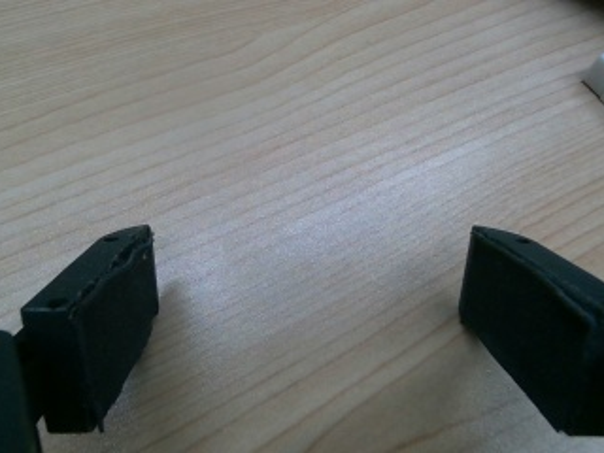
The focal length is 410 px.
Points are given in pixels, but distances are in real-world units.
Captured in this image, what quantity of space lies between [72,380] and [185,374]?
1.47 inches

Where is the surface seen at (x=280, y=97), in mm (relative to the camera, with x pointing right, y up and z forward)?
(-8, 44, 140)

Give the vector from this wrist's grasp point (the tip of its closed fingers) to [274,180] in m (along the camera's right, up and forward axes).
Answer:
(-0.009, 0.022, 0.010)

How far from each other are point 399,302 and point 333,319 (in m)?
0.018

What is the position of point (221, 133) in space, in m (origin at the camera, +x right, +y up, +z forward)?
(-0.026, 0.030, 0.131)

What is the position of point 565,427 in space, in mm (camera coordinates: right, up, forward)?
(41, -32, 68)

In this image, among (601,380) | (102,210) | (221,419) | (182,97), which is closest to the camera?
(601,380)

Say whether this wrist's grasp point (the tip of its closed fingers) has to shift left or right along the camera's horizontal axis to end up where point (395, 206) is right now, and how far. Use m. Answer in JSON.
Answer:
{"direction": "right", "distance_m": 0.027}

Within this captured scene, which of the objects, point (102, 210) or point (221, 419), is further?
point (102, 210)

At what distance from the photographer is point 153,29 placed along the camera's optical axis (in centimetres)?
15.3

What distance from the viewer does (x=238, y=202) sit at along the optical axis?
119mm

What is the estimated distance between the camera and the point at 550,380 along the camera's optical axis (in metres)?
0.070

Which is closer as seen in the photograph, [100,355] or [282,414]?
[100,355]

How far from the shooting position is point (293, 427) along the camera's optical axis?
0.303 feet

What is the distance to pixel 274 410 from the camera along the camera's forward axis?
0.308 ft

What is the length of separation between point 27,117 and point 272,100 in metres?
0.083

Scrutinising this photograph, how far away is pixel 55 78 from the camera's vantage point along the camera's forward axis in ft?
0.455

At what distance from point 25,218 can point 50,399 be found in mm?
71

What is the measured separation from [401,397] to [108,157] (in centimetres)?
10.7

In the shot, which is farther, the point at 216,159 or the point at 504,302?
the point at 216,159

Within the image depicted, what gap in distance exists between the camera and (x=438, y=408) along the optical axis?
3.82 inches

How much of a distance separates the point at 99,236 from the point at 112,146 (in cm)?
3.2

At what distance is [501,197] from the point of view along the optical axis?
0.414ft

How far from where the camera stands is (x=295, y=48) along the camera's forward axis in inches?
5.99

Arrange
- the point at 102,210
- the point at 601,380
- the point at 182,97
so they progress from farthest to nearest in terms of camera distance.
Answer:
the point at 182,97 > the point at 102,210 > the point at 601,380

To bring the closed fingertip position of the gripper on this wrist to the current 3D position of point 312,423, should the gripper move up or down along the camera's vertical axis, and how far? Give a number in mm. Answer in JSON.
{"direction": "down", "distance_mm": 37}

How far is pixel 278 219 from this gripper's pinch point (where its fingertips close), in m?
0.012
